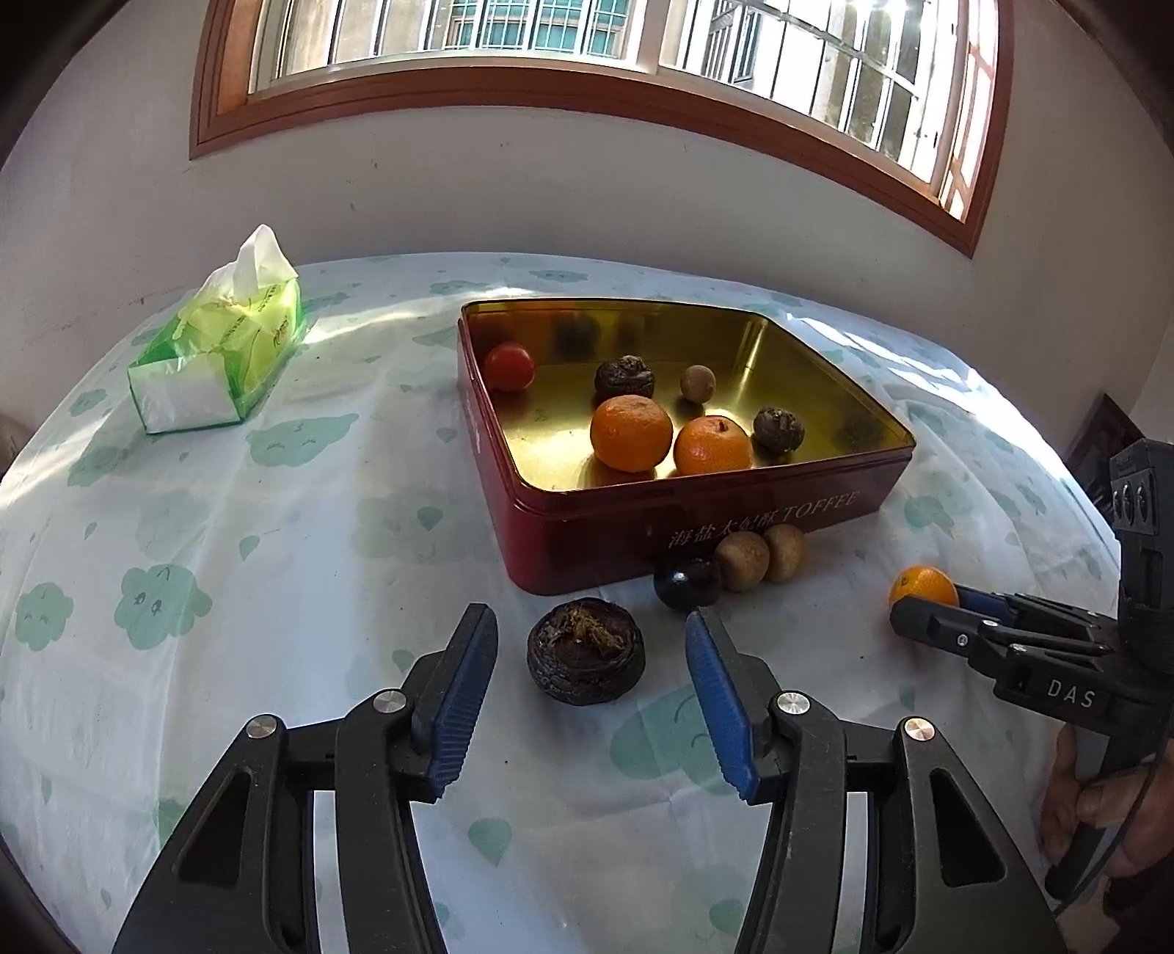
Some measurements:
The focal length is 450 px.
To place the red toffee tin near (698,514) at the green tissue pack near (221,353), which direction across the image would it travel, left or right? -> Left.
Given a 0.7 in finger opening, is the dark wrinkled fruit near (585,661) narrow enough? (Y/N) -> N.
What horizontal direction, left or right, takes the green tissue pack near (221,353) to the red tomato near (508,365) in this picture? -> Right.
Which direction, right or left, would a robot push the green tissue pack near (221,353) to get it to the black round fruit near (687,584)? -> Right.
To get to the green tissue pack near (221,353), does the dark wrinkled fruit near (585,661) need to travel up or down in the frame? -> Up.
The red tomato near (508,365) doesn't move. Which direction in the frame, up or down, does the dark wrinkled fruit near (585,661) have to travel to reach it? -> Up.
Is the red toffee tin near (698,514) supposed to come closer to the camera or go farther from the camera to get to the red tomato near (508,365)? -> Farther.
